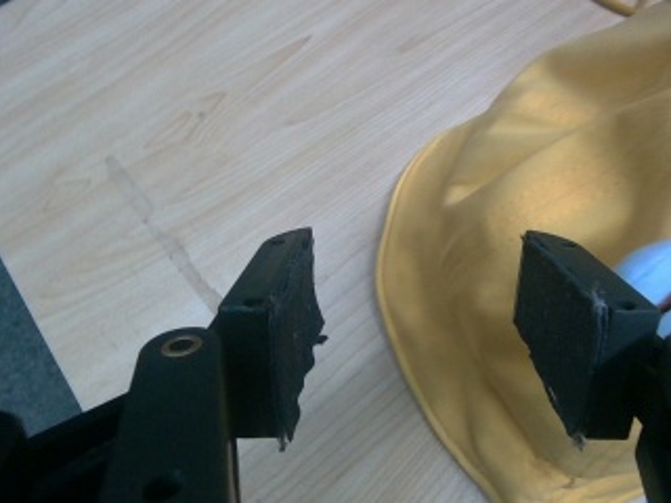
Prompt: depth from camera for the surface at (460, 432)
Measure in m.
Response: 0.197

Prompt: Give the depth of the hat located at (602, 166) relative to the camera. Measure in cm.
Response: 13.2

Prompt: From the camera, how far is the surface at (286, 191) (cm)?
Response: 27.3

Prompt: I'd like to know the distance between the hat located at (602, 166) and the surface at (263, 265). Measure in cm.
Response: 10.8

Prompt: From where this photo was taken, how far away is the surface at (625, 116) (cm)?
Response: 12.6

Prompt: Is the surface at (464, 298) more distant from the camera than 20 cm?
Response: Nope

